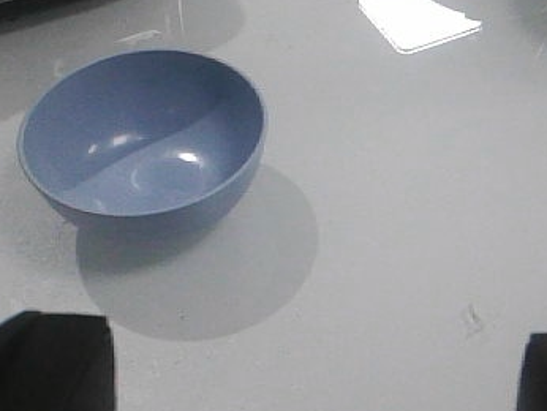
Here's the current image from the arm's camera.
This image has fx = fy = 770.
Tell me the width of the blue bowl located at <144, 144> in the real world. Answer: It measures about 130mm.
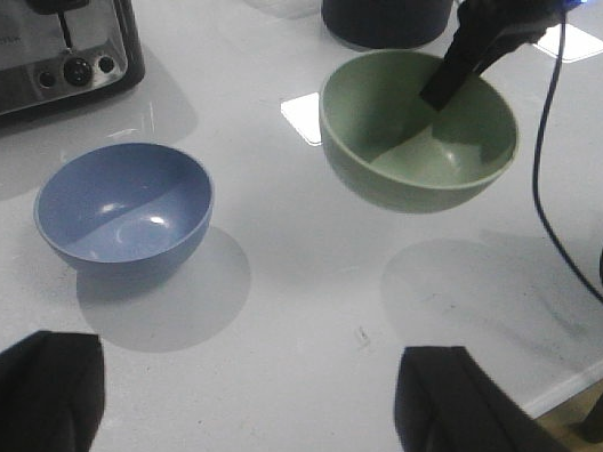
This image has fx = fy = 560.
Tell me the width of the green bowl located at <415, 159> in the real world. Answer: It measures about 129mm.
